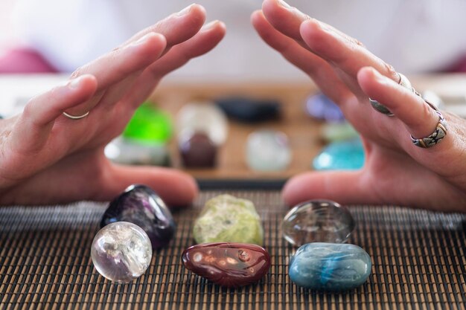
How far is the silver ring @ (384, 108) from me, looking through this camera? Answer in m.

In camera coordinates, the silver ring @ (384, 108) has a depth of 0.432 meters.

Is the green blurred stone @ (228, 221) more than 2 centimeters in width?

Yes.

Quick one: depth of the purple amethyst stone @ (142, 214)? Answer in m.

The camera sees the purple amethyst stone @ (142, 214) at a depth of 0.451 meters.

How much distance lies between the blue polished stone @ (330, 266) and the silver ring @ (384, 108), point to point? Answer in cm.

A string stretched from the blue polished stone @ (330, 266) to the silver ring @ (384, 108) would measure 8.1 centimeters.

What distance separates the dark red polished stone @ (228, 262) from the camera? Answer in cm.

The dark red polished stone @ (228, 262) has a depth from the camera of 41.6 centimeters.

